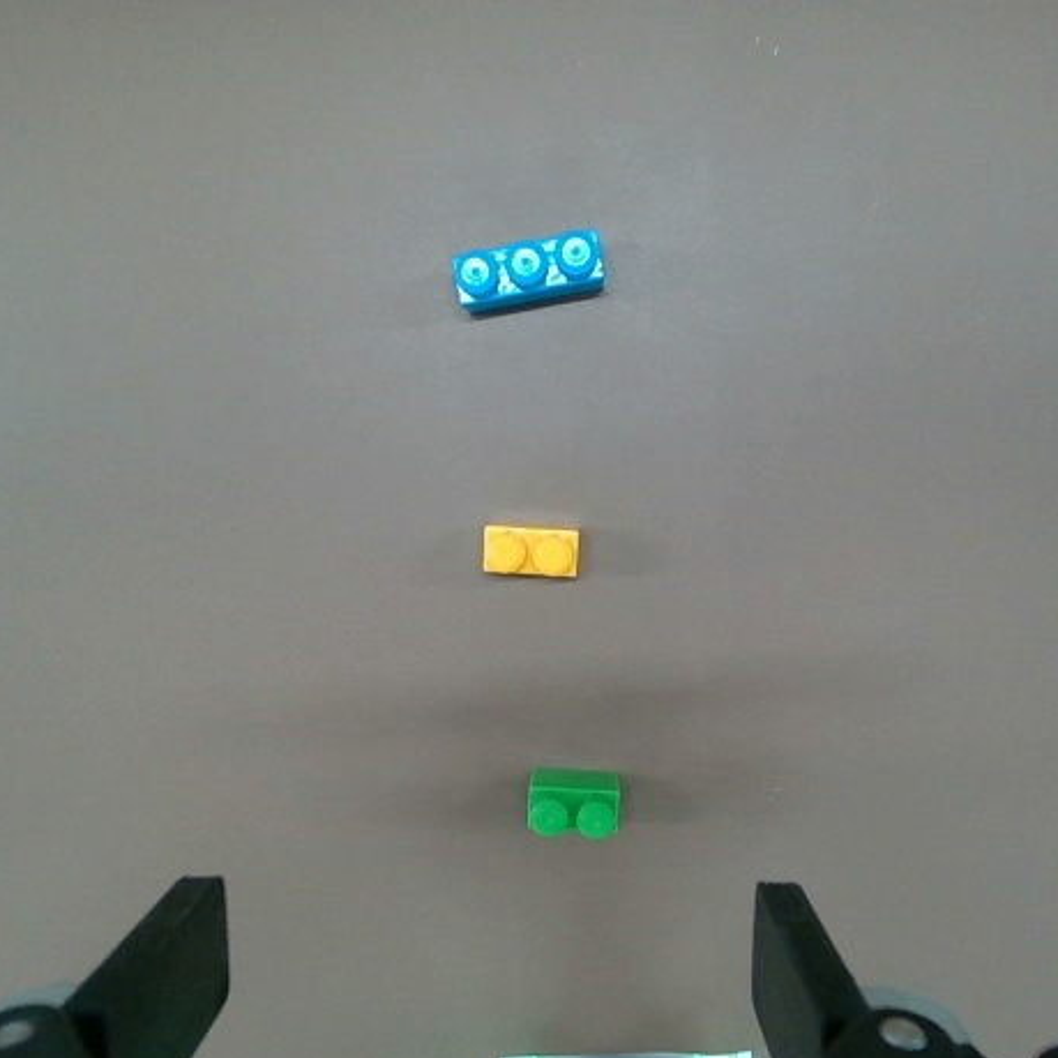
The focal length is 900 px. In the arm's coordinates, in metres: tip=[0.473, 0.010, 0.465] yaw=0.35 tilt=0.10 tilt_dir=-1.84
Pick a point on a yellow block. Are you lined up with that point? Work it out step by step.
Yellow block: pixel (533, 552)
Spot straight below the gripper: (572, 547)
Offset right in the picture ~ -0.026 m
Offset up in the picture ~ -0.002 m
Picture right, in the arm's axes = (cos(yaw), sin(yaw)) = (cos(0.35), sin(0.35)) = (0.939, 0.343)
Picture up, in the arm's axes = (-sin(yaw), cos(yaw)) = (-0.343, 0.939)
Move = offset right * picture right + offset up * picture up = -0.026 * (0.939, 0.343) + (-0.002) * (-0.343, 0.939) = (-0.024, -0.011) m
Goal = tip + move = (0.473, 0.010) + (-0.024, -0.011) = (0.449, -0.001) m
Distance to move = sqrt((-0.024)**2 + (-0.011)**2) = 0.026 m
Lined up (within 0.02 m)? 0.026 >= 0.02, so no
